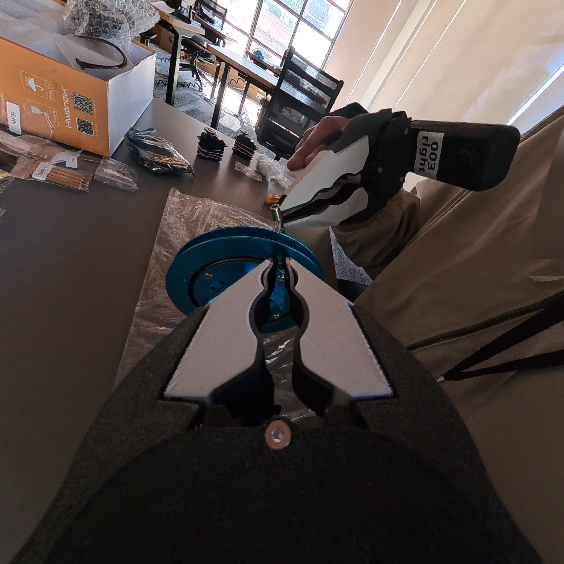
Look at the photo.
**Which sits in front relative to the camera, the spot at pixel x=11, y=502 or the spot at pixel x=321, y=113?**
spot at pixel x=11, y=502

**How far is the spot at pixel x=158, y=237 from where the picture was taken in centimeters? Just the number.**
26.6

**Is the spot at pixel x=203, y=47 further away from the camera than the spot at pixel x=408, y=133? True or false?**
true

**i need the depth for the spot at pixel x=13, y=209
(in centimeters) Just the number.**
21.2

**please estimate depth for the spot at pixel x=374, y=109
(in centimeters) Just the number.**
418.6

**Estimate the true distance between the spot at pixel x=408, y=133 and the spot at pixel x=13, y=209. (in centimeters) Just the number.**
36.7

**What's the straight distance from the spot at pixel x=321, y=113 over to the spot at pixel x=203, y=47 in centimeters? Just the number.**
247.3

